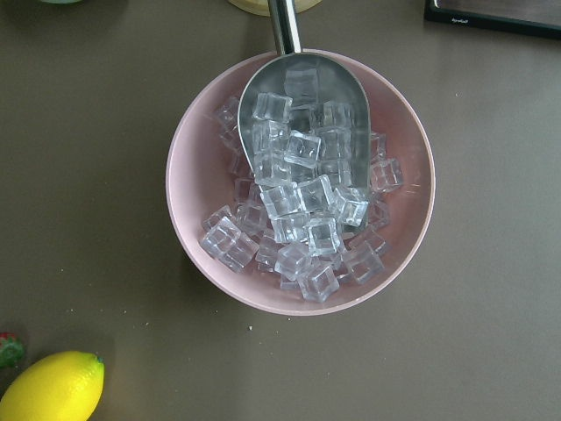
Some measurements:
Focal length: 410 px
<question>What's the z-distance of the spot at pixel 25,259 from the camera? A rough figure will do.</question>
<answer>About 39 cm from the camera.</answer>
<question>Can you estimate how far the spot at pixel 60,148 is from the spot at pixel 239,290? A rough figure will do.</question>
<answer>Estimated: 24 cm.</answer>
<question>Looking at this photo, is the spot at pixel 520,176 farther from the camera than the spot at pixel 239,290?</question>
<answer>yep</answer>
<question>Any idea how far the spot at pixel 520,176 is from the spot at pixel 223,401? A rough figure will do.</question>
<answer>Somewhere around 36 cm.</answer>
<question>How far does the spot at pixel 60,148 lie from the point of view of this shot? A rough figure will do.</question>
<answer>Its depth is about 40 cm.</answer>
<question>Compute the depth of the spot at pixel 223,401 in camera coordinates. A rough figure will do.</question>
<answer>The camera is 38 cm from the spot at pixel 223,401.</answer>
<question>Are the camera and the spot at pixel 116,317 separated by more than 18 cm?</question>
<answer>yep</answer>
